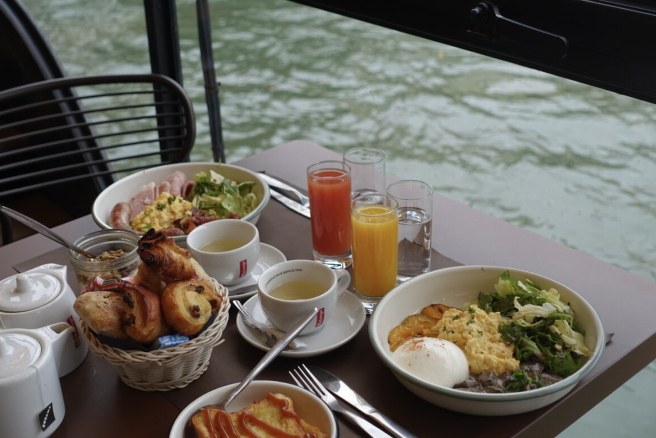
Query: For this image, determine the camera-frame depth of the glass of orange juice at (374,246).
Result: ~46.4 inches
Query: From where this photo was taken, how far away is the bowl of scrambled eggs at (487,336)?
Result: ~42.1 inches
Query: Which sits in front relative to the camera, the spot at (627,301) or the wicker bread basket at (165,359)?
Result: the wicker bread basket at (165,359)
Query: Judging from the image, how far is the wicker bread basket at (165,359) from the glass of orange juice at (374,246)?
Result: ~12.2 inches
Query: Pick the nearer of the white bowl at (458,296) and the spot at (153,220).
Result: the white bowl at (458,296)
